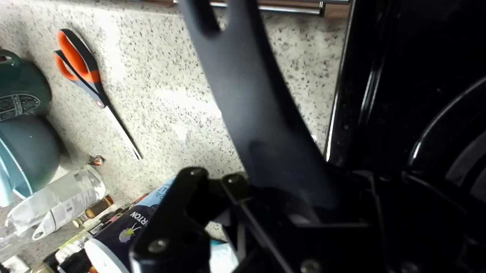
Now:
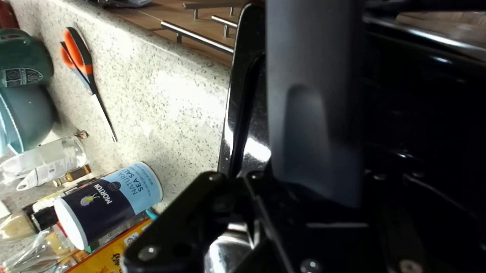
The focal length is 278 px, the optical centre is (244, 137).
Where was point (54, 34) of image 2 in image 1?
[45, 46]
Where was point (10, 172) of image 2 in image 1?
[21, 220]
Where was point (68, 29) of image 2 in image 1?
[62, 31]
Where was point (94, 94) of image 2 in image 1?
[106, 106]
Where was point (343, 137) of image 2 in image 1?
moved
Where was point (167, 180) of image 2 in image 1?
hidden
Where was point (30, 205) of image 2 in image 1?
[52, 255]
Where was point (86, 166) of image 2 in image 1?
[107, 197]
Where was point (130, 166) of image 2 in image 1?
[165, 183]
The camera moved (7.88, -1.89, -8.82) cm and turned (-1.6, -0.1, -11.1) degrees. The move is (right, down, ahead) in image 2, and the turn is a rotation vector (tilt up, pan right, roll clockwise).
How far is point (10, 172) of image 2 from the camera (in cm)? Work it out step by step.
Match in image 1: (21, 220)
Lens distortion: small
With the camera's turn undone = (21, 220) rotated by (1.6, 0.1, 11.1) degrees = (12, 168)
Disparity in y = 168 − 172 = -4 px, too small to triangulate
Estimated depth ≈ 56.7 cm
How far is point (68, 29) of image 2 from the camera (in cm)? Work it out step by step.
Match in image 1: (62, 31)
Lens distortion: small
With the camera's turn undone = (62, 31) rotated by (1.6, 0.1, 11.1) degrees = (85, -11)
Disparity in y = -11 − 29 = -40 px
Pixels from centre = -11 − 137 = -148 px
Depth = (focal length × move down − pixels from centre × move ahead) ÷ disparity = (278 × (-1.89) − (-148) × (-8.82)) ÷ (-40) = (-525.42 − 1305.36) ÷ (-40) = -1830.78 ÷ (-40) = 45.8 cm
